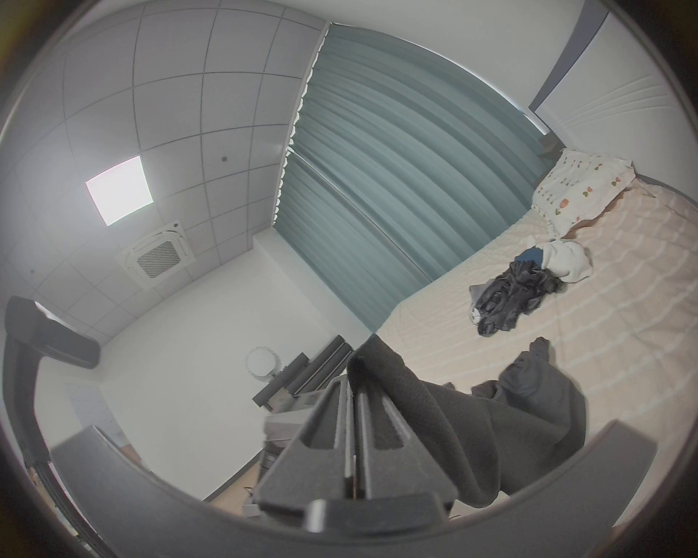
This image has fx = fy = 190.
**Question:** depth from camera for the point at x=311, y=332
[A] 3.14 meters [B] 1.46 meters
**Answer:** [A] 3.14 meters

**Question:** What is the depth separation between the point at x=520, y=293 and the point at x=294, y=212, the farther of the two?
[A] 3.59 meters [B] 2.39 meters
**Answer:** [B] 2.39 meters

**Question:** Guess how far the point at x=332, y=291 is from the lens.
[A] 3.32 meters [B] 4.98 meters [C] 7.47 meters [D] 11.20 meters
**Answer:** [A] 3.32 meters

**Question:** What's the depth to the point at x=286, y=193?
[A] 2.75 meters [B] 1.58 meters
**Answer:** [A] 2.75 meters

**Question:** For the log: distance between the point at x=332, y=291 and the point at x=520, y=293?
[A] 2.97 meters [B] 5.53 meters
**Answer:** [A] 2.97 meters

**Question:** the depth at the point at x=335, y=303?
[A] 9.29 meters [B] 5.47 meters [C] 3.22 meters [D] 1.90 meters
**Answer:** [C] 3.22 meters

**Question:** is the point at x=392, y=232 closer than 3 meters to the camera
[A] No [B] Yes
**Answer:** [B] Yes

